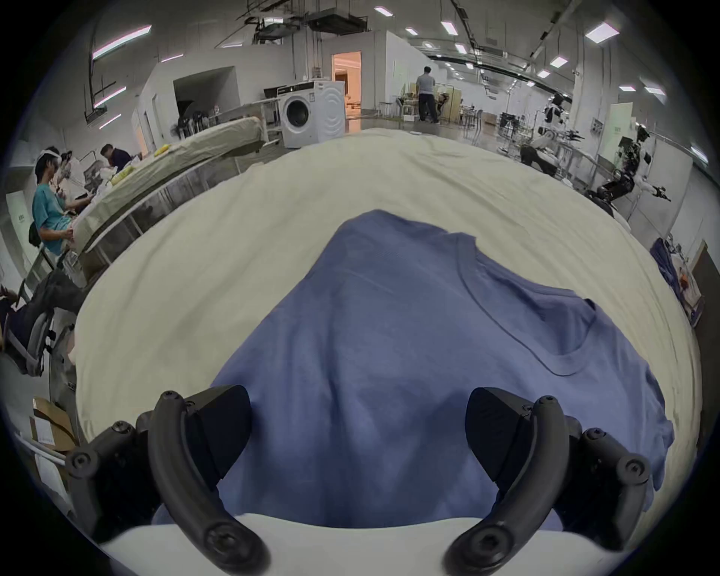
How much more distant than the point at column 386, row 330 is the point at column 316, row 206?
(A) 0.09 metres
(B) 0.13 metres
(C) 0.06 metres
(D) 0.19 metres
B
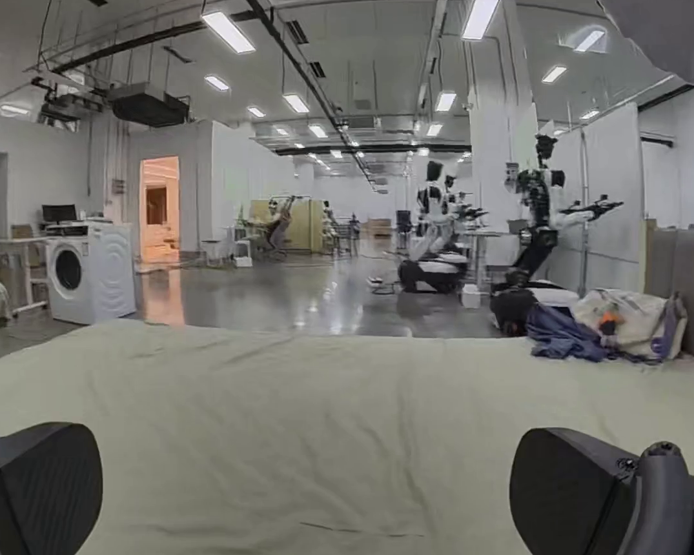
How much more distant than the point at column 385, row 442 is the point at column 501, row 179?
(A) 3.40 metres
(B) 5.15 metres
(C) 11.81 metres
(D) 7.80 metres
B
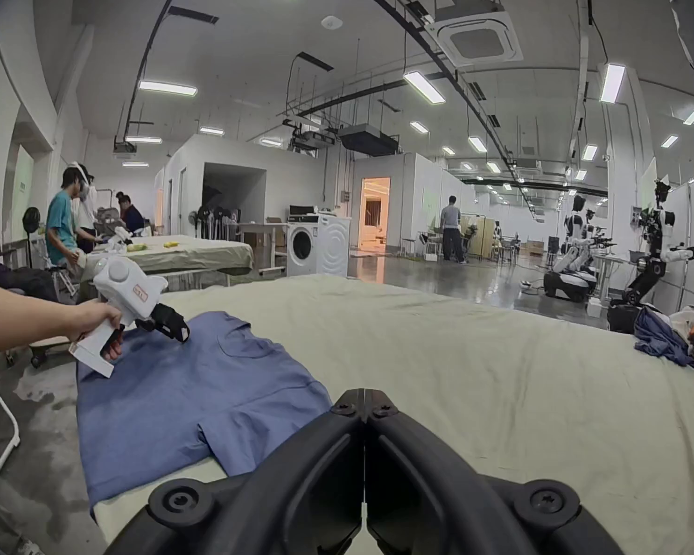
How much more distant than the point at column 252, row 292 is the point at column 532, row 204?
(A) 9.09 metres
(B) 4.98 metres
B
